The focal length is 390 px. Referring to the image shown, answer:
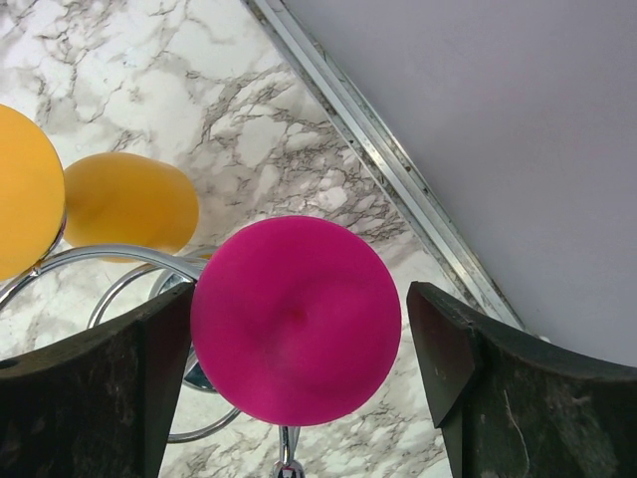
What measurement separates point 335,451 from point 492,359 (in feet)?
1.245

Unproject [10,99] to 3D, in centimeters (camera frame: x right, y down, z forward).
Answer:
(-31.3, -14.3, 39.1)

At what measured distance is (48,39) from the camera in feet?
1.283

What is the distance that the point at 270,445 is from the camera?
1.323 feet

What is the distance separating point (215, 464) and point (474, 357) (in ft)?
1.322

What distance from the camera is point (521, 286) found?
400 mm

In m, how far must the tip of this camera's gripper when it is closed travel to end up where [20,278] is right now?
0.117

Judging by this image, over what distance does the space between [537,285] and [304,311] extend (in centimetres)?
30.6

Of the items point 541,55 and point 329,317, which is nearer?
point 329,317

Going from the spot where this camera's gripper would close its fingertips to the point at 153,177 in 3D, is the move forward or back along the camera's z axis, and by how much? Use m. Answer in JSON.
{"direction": "forward", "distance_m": 0.114}

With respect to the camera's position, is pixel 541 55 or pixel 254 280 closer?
pixel 254 280

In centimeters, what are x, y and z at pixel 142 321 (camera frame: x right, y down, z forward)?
(-4.8, 2.2, 10.5)

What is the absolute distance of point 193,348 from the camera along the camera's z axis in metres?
0.140

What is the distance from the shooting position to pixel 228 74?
1.297 feet

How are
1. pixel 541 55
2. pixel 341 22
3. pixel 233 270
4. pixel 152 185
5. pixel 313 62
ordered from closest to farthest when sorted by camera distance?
pixel 233 270, pixel 541 55, pixel 152 185, pixel 341 22, pixel 313 62

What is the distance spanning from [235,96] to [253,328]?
0.317m

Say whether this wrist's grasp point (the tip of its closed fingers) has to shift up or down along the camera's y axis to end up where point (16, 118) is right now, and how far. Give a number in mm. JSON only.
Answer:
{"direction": "up", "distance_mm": 68}

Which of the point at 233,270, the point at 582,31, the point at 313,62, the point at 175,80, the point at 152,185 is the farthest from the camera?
the point at 313,62

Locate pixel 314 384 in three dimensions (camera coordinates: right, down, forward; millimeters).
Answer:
(-2, 51, 140)

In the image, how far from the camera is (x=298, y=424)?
0.453 feet

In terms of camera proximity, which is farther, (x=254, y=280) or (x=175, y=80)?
(x=175, y=80)

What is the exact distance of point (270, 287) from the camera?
0.141 meters

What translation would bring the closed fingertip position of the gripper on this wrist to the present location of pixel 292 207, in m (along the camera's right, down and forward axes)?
(-0.022, -0.052, 0.250)

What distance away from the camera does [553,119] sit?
0.213 metres

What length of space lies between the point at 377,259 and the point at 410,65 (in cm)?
22.5

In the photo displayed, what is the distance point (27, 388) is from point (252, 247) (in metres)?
0.083

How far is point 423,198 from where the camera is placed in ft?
1.441
